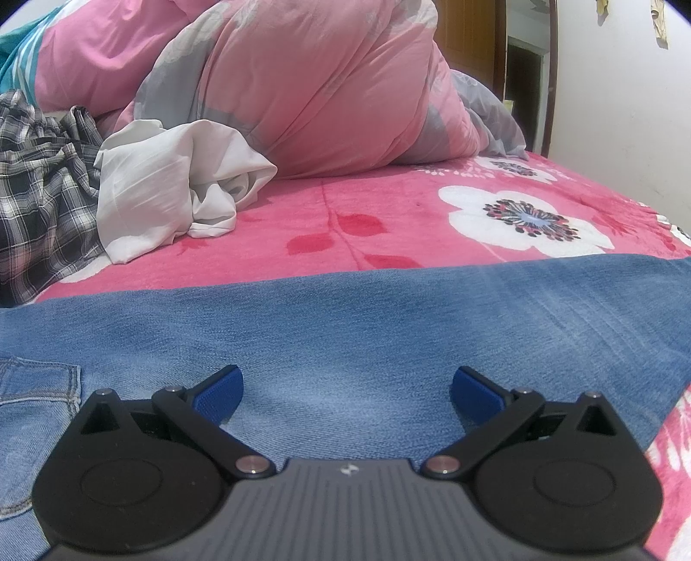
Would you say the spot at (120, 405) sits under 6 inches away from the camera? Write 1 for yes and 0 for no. 1
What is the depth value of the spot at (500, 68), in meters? 1.968 meters
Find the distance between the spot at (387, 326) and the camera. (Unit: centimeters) 17.3 centimeters
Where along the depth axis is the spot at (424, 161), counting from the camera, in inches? 21.2 inches
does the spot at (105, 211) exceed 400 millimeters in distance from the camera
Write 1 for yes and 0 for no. 0
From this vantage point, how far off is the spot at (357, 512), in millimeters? 47 millimeters
